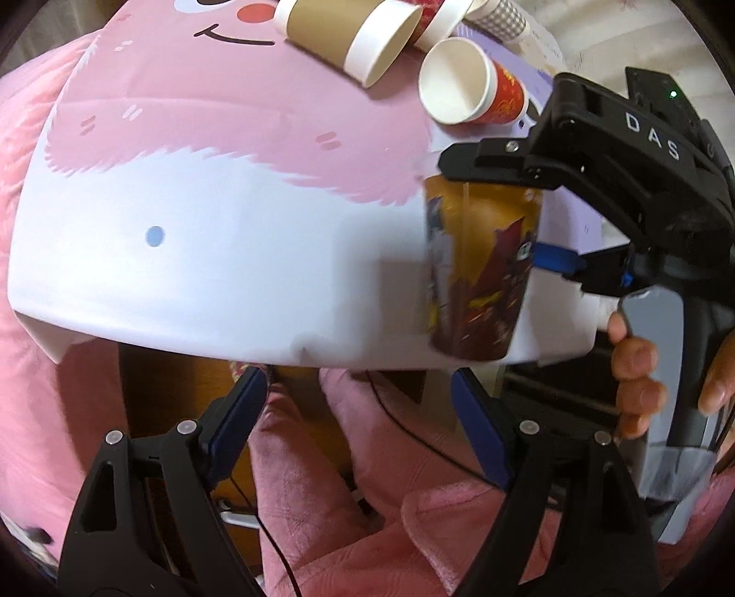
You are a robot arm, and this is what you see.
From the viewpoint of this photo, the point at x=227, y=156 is 0.154 m away.
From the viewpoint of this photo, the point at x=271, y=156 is 0.165 m away.
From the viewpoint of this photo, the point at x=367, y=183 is 0.191 m away.
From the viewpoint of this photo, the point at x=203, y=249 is 0.154 m away.
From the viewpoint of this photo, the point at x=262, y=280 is 0.170 m away.
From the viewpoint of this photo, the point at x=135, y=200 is 0.132 m away.
